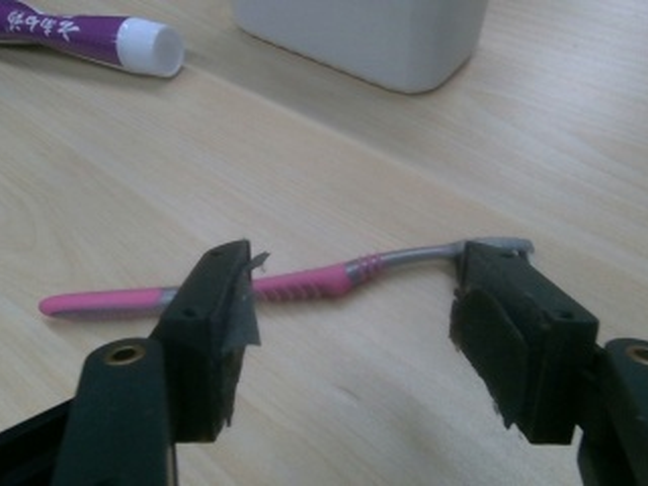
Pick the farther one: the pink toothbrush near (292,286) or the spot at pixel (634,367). pink toothbrush near (292,286)
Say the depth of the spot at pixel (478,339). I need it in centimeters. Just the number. 9.0
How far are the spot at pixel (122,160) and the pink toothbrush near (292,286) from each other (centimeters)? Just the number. 11.7
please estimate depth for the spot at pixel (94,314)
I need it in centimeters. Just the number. 16.7
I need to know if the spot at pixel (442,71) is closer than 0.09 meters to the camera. No.
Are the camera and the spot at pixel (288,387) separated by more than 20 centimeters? No.
